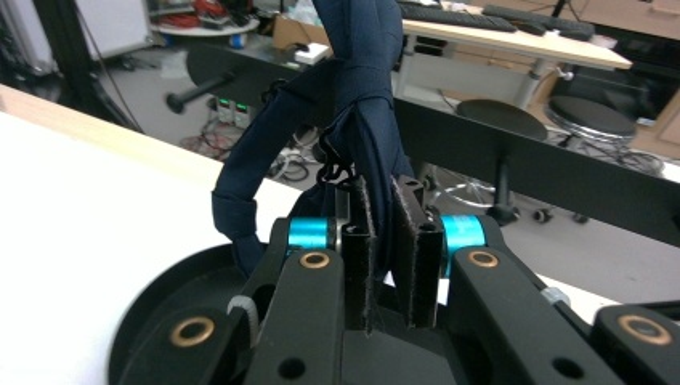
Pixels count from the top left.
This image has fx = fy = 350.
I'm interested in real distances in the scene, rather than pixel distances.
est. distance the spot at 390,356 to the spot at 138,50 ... 255.8 centimetres.
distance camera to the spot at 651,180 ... 12.7 centimetres.
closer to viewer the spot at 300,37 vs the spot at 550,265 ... The spot at 550,265.
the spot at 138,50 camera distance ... 220.0 centimetres.
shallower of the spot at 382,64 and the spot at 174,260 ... The spot at 382,64.
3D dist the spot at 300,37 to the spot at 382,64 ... 231.6 centimetres.
